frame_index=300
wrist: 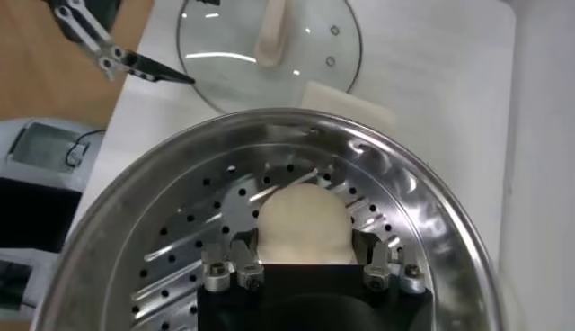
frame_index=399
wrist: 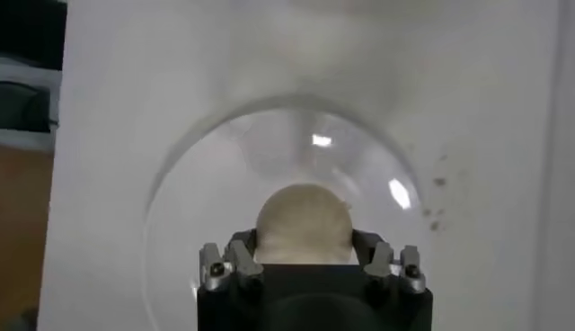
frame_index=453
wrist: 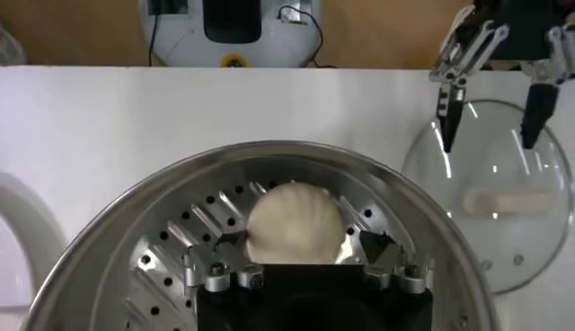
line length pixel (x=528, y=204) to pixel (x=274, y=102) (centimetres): 35.2
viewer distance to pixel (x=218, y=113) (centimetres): 38.7
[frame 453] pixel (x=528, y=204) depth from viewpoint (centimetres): 36.9
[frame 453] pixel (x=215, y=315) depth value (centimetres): 12.4
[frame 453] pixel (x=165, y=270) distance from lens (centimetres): 23.2
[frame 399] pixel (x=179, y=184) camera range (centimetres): 31.4
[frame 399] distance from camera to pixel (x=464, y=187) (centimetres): 37.5
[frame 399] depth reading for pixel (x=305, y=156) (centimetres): 34.0
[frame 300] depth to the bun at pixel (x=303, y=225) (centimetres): 22.8
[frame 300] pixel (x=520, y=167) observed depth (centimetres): 44.4
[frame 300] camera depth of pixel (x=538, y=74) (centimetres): 45.5
